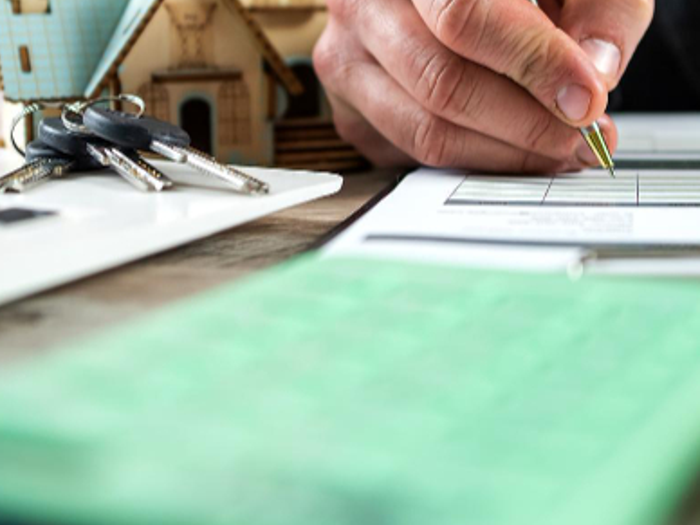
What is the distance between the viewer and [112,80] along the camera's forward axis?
0.60 m

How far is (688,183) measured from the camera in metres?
0.52

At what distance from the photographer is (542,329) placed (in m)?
0.28

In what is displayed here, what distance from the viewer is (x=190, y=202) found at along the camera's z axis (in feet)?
1.49

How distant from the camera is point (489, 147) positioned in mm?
567

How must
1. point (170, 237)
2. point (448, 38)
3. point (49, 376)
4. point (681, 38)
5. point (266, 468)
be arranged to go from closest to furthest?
point (266, 468) < point (49, 376) < point (170, 237) < point (448, 38) < point (681, 38)

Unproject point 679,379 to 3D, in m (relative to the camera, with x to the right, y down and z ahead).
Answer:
(0.07, 0.02, 0.24)

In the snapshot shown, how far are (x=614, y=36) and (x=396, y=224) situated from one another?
0.18 m

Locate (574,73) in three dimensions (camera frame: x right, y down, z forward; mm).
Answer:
(95, -80, 511)

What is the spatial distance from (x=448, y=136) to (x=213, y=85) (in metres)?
0.12

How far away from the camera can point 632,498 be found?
0.66 ft

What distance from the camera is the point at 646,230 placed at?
42cm

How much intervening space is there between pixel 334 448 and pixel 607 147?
38cm

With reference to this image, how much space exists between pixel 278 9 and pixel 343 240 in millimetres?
301

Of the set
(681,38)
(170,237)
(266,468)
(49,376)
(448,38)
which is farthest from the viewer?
(681,38)

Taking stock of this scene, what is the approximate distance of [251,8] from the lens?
2.23 feet

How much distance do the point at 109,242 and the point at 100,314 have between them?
38 millimetres

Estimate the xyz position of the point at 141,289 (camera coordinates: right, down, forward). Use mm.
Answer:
(-66, 8, 409)

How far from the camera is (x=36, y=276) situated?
15.1 inches

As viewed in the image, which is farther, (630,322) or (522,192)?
(522,192)

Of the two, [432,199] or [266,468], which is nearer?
[266,468]

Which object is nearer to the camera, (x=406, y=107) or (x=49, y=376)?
(x=49, y=376)

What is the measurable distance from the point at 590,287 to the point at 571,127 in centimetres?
24
